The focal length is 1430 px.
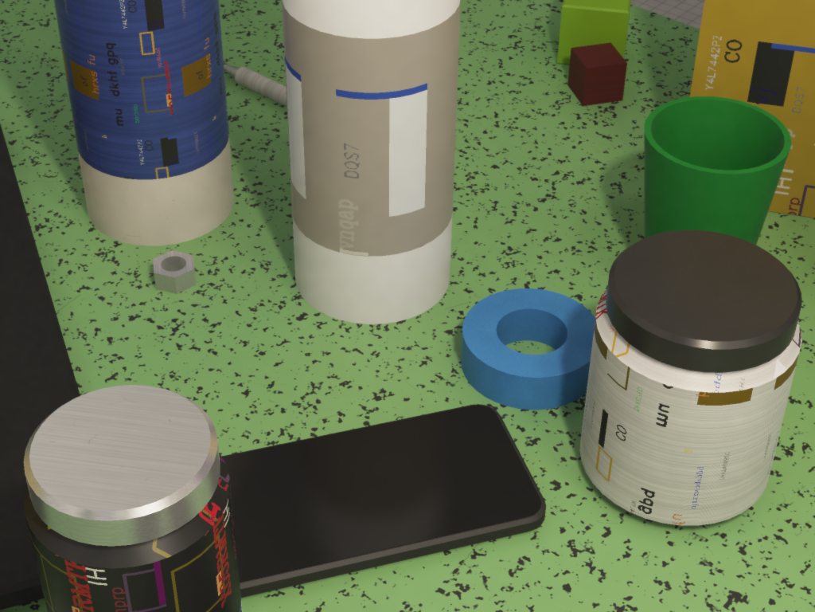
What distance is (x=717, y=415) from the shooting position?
530 mm

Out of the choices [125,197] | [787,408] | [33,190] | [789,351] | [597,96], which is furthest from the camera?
[597,96]

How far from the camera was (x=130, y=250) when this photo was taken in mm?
715

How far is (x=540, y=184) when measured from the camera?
0.765 m

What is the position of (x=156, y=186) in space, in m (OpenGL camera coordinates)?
(-0.122, 0.058, -0.696)

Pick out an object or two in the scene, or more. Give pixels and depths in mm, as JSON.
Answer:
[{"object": "jar", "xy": [690, 376], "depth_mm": 524}]

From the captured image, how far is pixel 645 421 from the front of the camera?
1.774 feet

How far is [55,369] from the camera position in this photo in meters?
0.627

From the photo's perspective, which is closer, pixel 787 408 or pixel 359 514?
pixel 359 514

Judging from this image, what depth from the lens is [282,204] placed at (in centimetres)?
74.8

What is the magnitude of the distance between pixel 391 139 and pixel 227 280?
0.436 feet

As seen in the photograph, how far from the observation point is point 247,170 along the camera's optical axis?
0.772m

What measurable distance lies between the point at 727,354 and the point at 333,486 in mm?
168

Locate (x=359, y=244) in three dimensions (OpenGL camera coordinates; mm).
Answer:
(-22, 28, -643)

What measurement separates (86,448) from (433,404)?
0.221 meters

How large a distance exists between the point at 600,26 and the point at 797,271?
21.7cm

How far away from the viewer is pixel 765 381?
0.527 m
